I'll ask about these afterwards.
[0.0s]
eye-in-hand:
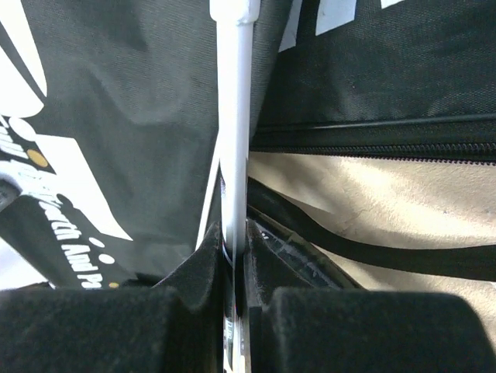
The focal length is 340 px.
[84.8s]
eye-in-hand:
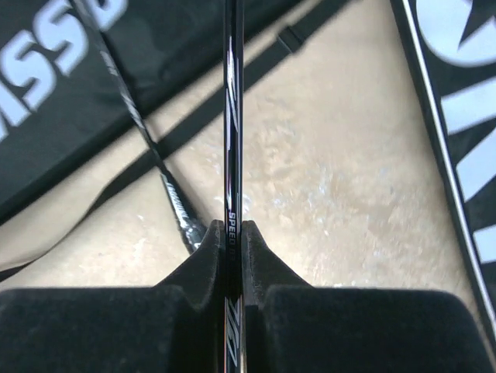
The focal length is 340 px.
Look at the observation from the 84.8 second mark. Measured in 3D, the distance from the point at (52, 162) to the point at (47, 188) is 2.3 cm.
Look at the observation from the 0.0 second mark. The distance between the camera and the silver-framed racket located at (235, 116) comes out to 8.1 cm.
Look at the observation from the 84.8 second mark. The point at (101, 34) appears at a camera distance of 27.7 cm.
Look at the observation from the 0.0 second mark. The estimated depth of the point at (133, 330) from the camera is 3.1 cm.
